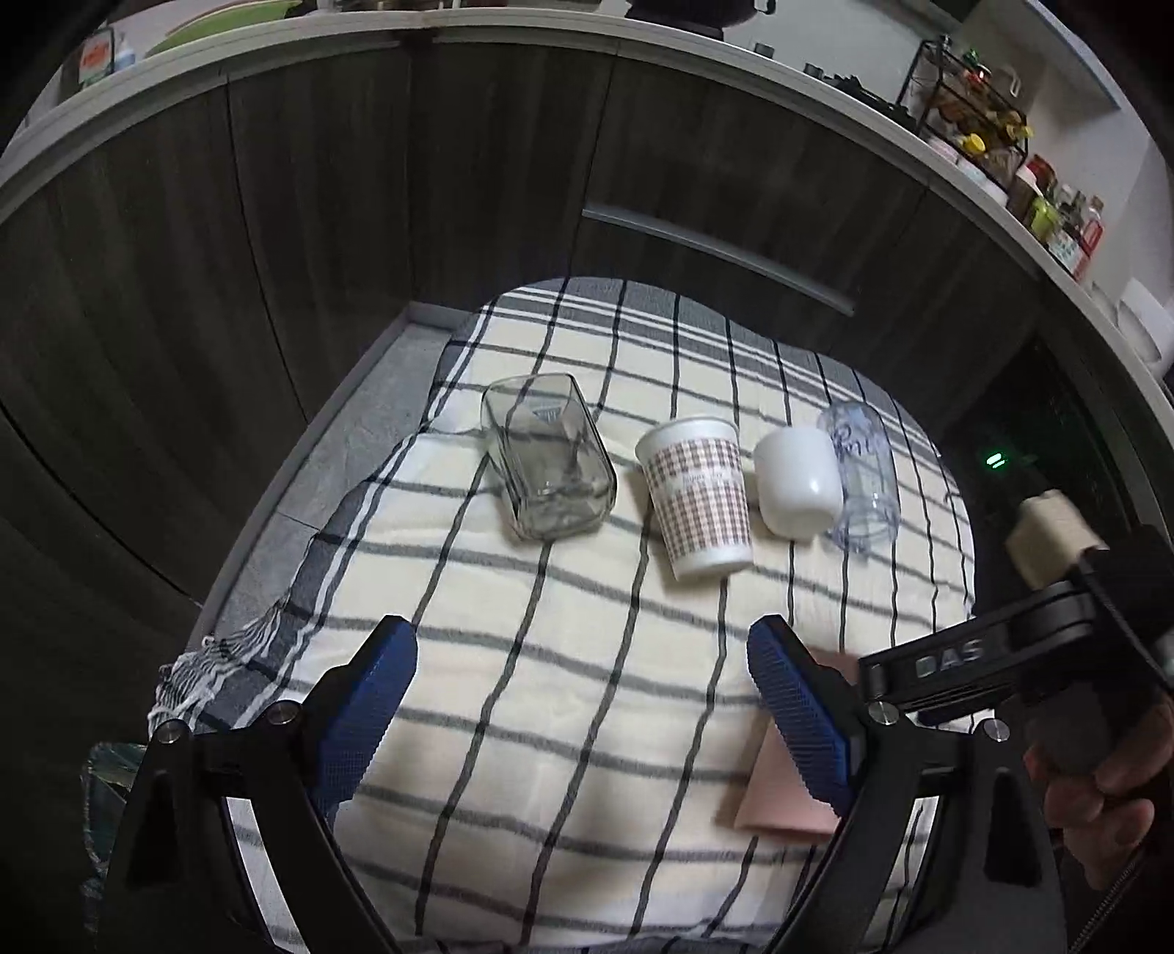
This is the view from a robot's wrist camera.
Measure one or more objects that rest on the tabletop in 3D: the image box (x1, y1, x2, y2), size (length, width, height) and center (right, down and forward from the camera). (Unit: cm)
1. clear glass cup: [481, 374, 617, 540]; [9.3, 6.3, 5.6]; [-3.0, -0.8, 28.2] cm
2. checkered paper cup: [635, 418, 753, 580]; [9.1, 5.8, 6.5]; [6.4, 2.1, 27.8] cm

